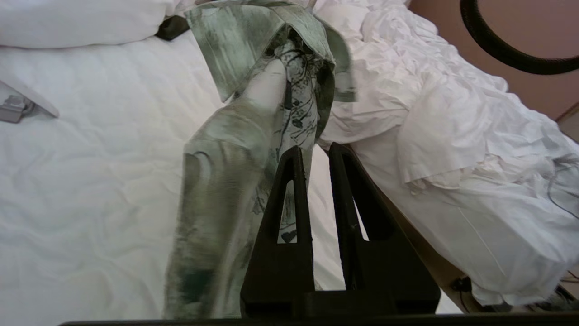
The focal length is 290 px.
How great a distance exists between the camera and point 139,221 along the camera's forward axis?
486mm

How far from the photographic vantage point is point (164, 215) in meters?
0.509

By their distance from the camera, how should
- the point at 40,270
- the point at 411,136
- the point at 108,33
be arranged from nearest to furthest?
1. the point at 40,270
2. the point at 108,33
3. the point at 411,136

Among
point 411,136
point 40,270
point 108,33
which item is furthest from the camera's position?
point 411,136

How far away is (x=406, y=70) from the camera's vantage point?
1.181 meters

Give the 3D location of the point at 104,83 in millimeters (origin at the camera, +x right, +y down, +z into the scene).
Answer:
(-436, -198, 686)

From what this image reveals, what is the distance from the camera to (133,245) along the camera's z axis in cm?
45.6

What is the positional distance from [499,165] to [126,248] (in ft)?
3.472

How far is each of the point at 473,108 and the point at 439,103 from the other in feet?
0.424

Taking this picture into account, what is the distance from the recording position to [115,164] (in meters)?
0.550

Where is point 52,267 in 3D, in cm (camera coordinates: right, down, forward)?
(-32.8, 13.8, 40.1)

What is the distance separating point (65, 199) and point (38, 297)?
0.509 feet

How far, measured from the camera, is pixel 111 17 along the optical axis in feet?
2.236

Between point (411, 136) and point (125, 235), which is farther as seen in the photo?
point (411, 136)

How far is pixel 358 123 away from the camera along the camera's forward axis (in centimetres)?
113.8

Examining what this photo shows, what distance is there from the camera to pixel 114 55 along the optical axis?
0.747 m

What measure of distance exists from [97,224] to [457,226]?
1.010 meters

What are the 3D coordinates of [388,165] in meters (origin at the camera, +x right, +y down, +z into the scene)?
(0.378, -0.007, 1.118)

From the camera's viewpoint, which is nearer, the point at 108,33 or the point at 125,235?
the point at 125,235

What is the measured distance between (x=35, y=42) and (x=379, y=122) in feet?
3.257

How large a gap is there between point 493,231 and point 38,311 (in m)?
1.082

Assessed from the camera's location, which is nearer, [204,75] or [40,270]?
[40,270]

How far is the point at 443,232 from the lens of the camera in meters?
1.009
